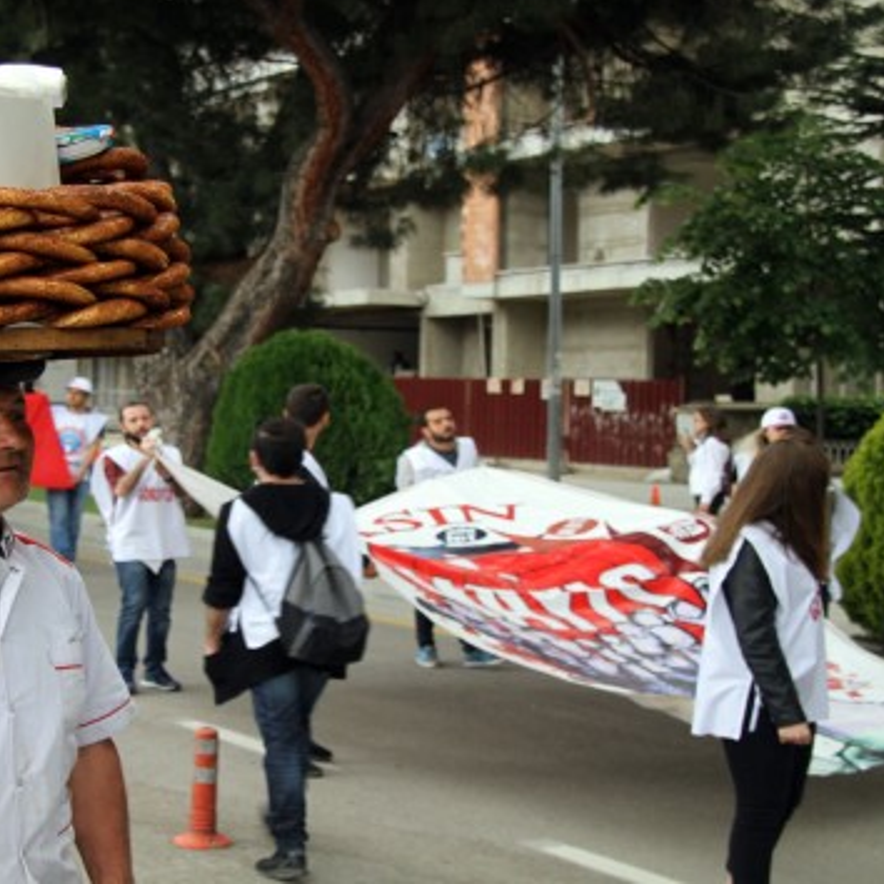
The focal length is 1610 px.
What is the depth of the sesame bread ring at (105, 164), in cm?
284.8
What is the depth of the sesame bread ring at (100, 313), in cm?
254.7
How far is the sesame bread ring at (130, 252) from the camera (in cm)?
262.2
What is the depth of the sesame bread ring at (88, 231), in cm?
256.8
